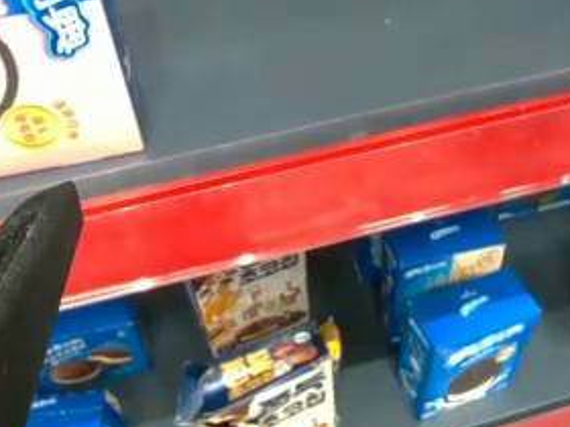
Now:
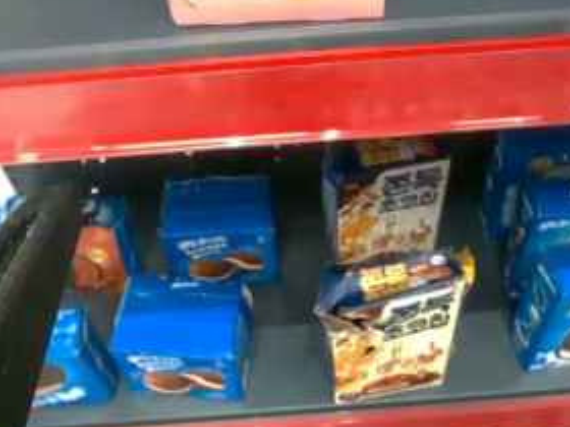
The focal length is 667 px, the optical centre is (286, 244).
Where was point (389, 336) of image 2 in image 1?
[266, 426]
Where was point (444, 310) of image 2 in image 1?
[318, 388]
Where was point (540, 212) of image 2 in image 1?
[402, 261]
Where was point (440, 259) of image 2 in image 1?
[304, 336]
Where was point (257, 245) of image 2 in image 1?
[118, 339]
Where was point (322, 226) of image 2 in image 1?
[191, 299]
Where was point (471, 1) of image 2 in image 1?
[243, 114]
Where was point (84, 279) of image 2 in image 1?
out of view
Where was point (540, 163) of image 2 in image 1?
hidden
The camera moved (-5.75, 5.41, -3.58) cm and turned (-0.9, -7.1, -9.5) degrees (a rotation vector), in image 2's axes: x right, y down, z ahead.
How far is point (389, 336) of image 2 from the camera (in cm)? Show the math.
In image 1: (266, 426)
Lens distortion: small
Corrected for the turn = (266, 426) rotated by (0.9, 7.1, 9.5) degrees = (319, 416)
Disparity in y = 416 - 336 = 80 px
Pixels from centre = 416 - 244 = 172 px
Depth = (focal length × move down - pixels from centre × move ahead) / disparity = (667 × 5.41 - 172 × (-3.58)) / 80 = (3608.47 - (-615.76)) / 80 = 4224.23 / 80 = 52.8 cm
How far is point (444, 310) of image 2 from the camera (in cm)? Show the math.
In image 1: (318, 388)
Lens distortion: small
Corrected for the turn = (318, 388) rotated by (0.9, 7.1, 9.5) degrees = (377, 389)
Disparity in y = 389 - 310 = 79 px
Pixels from centre = 389 - 244 = 145 px
Depth = (focal length × move down - pixels from centre × move ahead) / disparity = (667 × 5.41 - 145 × (-3.58)) / 79 = (3608.47 - (-519.1)) / 79 = 4127.57 / 79 = 52.2 cm
